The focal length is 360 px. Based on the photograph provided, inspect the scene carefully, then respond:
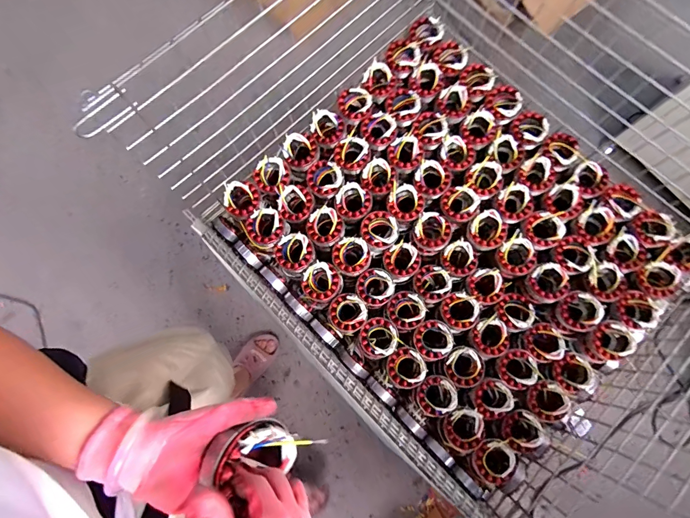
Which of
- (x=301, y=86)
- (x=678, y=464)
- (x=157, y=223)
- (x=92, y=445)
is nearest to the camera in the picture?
(x=92, y=445)

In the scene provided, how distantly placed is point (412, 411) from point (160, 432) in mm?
645

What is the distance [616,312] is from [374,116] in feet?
2.352

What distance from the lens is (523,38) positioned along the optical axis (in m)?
0.794

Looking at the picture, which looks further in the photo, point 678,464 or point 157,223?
point 157,223

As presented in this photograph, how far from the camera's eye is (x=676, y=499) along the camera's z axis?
21.14 inches

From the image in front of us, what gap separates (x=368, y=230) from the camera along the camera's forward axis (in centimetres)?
85.7

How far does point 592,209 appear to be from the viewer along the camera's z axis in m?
0.838

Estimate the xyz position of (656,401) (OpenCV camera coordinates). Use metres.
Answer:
(0.614, 0.280, 0.717)

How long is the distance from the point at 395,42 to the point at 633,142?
0.590m

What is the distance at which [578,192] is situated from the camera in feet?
2.780

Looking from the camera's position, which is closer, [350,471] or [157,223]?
[350,471]

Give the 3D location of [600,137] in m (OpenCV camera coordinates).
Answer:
(0.592, -0.281, 0.843)

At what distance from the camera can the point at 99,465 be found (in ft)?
0.971

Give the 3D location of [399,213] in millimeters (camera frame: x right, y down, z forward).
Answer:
(127, -106, 855)

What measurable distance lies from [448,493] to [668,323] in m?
0.649

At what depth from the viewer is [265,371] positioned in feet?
3.922

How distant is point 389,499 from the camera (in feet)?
3.748

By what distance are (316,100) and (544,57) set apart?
0.513m

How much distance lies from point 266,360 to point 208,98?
836 millimetres

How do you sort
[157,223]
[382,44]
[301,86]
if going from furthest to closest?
[157,223] → [382,44] → [301,86]

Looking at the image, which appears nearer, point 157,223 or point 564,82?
point 564,82

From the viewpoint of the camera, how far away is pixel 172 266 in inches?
50.83
